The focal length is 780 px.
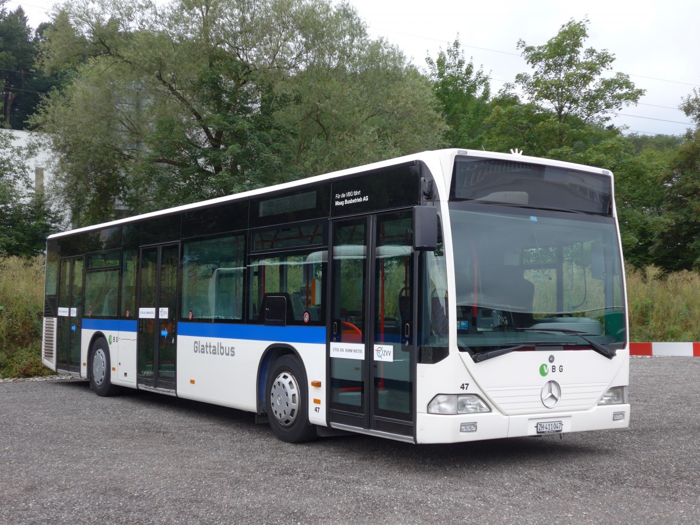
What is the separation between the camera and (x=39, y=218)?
35188mm

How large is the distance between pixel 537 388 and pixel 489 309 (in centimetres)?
91

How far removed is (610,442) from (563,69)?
80.9ft

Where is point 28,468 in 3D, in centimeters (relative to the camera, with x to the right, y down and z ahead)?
(-308, 197, 748)

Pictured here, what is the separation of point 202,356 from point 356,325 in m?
3.59

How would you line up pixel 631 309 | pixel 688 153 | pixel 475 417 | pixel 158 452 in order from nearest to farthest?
pixel 475 417
pixel 158 452
pixel 631 309
pixel 688 153

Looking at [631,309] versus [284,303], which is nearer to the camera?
[284,303]

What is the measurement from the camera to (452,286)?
6.88 m

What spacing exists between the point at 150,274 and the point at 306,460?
550cm

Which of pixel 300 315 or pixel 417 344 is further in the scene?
pixel 300 315

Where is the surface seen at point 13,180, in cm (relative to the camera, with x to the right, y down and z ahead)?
(-1458, -355, 3381)

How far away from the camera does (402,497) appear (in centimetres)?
622

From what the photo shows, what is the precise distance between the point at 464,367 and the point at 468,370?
0.14 ft

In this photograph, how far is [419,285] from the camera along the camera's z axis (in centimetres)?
705

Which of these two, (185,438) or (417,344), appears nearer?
(417,344)

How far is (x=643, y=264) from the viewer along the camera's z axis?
40.5 metres

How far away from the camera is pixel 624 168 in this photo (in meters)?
29.6

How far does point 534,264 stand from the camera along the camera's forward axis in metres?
7.46

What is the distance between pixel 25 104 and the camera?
62.0 metres

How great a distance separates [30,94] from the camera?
6184 cm

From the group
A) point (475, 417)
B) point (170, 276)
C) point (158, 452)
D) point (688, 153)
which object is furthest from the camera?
point (688, 153)

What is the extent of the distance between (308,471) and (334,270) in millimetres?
2111

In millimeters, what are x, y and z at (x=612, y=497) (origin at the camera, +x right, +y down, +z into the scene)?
(2064, 1848, 6152)
